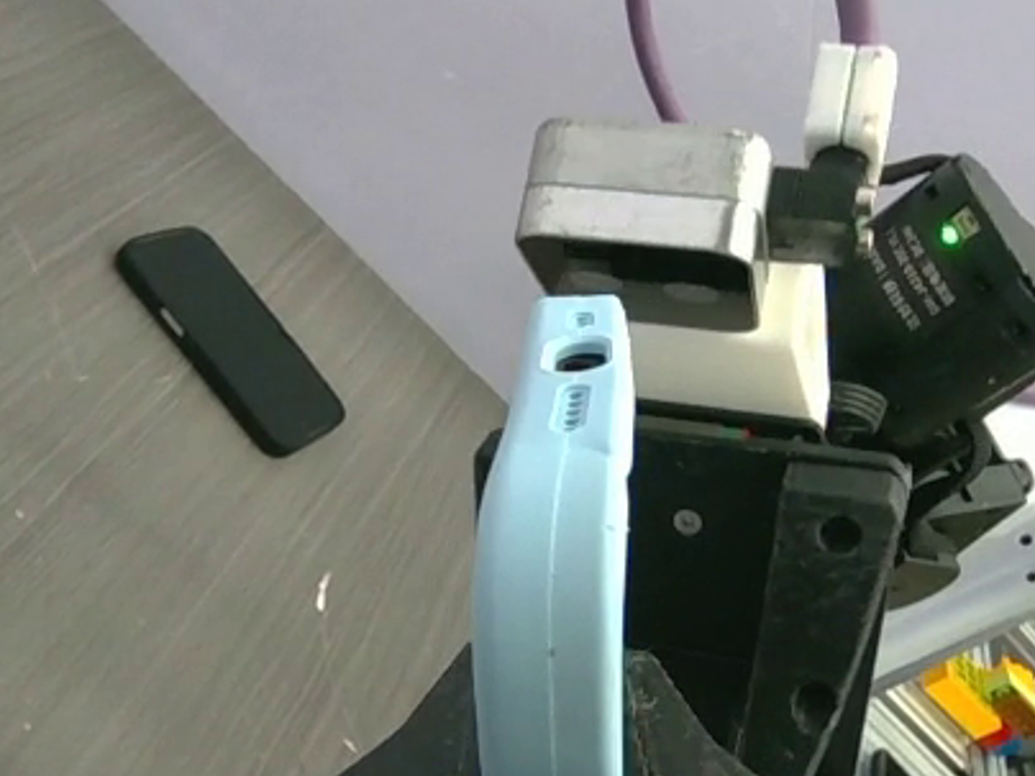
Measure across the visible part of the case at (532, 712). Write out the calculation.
True span ≈ 1.2 cm
Endpoints: (474, 712), (622, 714)
Apparent span = √((622 - 474)² + (714 - 712)²) = 148 px
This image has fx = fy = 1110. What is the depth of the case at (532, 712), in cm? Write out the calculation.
Distance = focal length · true span / apparent span = 1110 · 1.2 / 148 = 9.0 cm
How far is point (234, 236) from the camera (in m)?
0.72
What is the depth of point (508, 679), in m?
0.09
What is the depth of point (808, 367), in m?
0.22
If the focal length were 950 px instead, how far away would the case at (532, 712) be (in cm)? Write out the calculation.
Distance = focal length · true span / apparent span = 950 · 1.2 / 148 = 7.7 cm
